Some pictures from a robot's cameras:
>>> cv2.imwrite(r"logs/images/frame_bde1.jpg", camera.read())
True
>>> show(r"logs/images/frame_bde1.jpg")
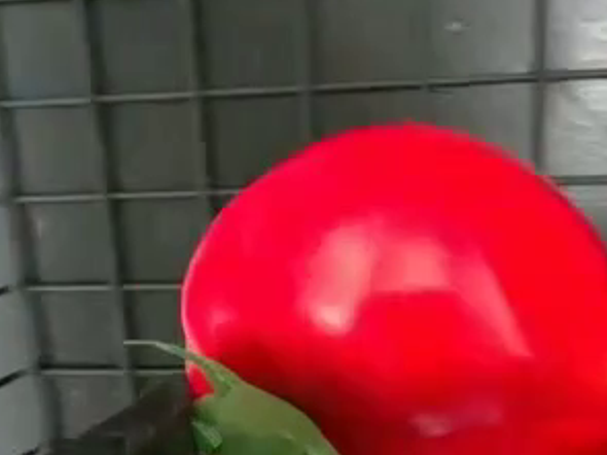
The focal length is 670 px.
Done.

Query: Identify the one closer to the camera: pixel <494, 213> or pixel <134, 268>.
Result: The nearer one is pixel <494, 213>.
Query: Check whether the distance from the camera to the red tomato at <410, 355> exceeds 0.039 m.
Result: Yes.
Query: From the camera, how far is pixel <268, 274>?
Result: Approximately 0.083 m.
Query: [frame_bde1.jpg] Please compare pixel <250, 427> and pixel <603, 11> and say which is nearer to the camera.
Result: The closer one is pixel <250, 427>.
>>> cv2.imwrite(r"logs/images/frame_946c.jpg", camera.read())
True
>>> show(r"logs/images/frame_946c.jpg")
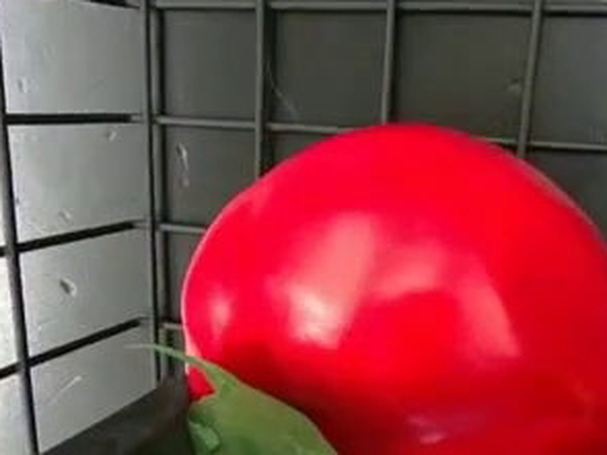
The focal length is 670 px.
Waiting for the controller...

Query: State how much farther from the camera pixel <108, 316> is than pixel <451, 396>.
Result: Just about 0.100 m.
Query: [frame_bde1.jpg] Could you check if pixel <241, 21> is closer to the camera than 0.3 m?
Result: Yes.
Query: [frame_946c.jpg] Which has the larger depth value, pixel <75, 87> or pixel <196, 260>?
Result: Pixel <75, 87> is further away.
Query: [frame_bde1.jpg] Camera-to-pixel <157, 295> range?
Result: It's roughly 0.183 m from the lens.
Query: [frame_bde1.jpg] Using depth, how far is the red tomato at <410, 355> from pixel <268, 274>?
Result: Roughly 0.020 m.
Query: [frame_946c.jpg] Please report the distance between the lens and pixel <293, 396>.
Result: Pixel <293, 396> sits about 0.081 m away.
